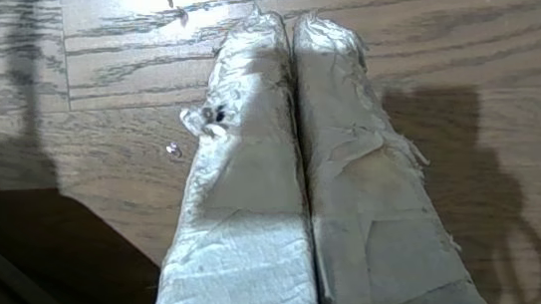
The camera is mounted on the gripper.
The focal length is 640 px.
**How much distance separates the camera from the spot at pixel <437, 122> in centimetres? Tell me briefly.**
58.0cm from the camera.

**Distance from camera to the spot at pixel <536, 14>: does it exceed 100cm? Write 1 for yes and 0 for no.**
0

**Give me the depth of the spot at pixel <158, 175>. Give it in centimetres. Tell me briefly.**
59.4cm, roughly.

**how far away is the spot at pixel <483, 83> from the camera in this shot
Give it in centimetres. Tell me briefly.**
Around 57.2cm.

